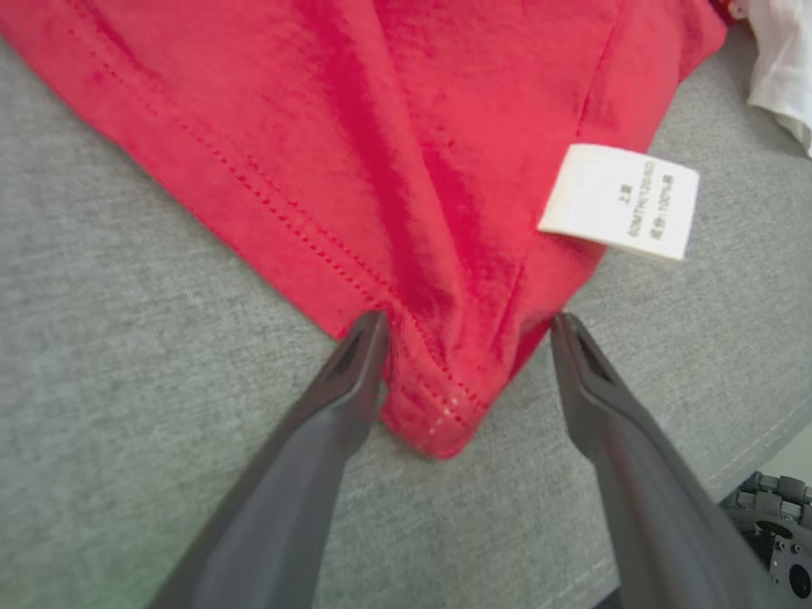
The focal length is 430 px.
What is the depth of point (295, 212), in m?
0.091
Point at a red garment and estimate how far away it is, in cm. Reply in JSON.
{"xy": [385, 158], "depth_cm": 9.7}
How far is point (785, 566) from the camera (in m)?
0.336
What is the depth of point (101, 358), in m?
0.072
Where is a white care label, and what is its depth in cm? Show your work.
Location: (621, 201)
Endpoints: (555, 184), (694, 215)
Span in the image = sqrt((694 - 555)^2 + (215 - 184)^2) = 142 px
True span ≈ 3.1 cm
Depth = focal length * true span / span in the image = 430 * 3.1 / 142 = 9.4 cm
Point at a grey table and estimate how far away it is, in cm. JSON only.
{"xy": [51, 351], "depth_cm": 7.0}
